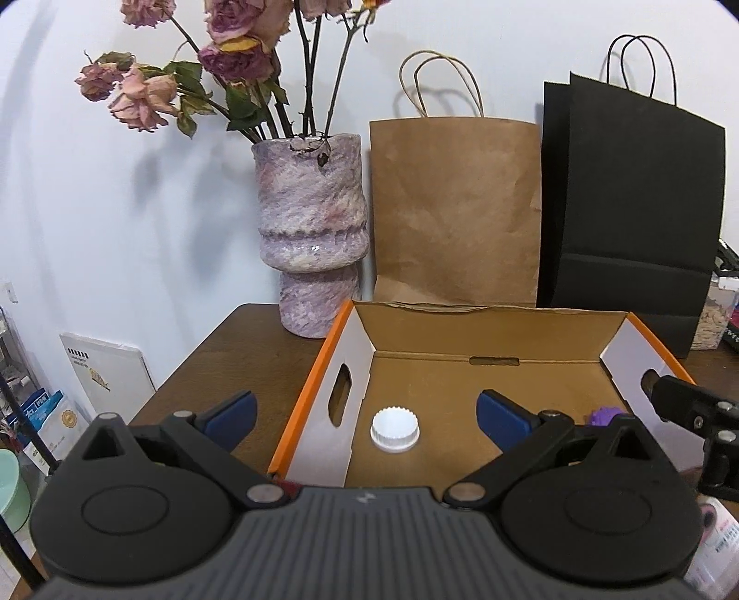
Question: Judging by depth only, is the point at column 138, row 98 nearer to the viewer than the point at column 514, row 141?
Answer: Yep.

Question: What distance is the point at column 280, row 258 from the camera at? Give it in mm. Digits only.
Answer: 366

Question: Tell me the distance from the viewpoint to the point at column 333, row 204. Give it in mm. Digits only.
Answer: 346

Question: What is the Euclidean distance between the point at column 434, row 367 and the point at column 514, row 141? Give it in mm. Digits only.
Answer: 270

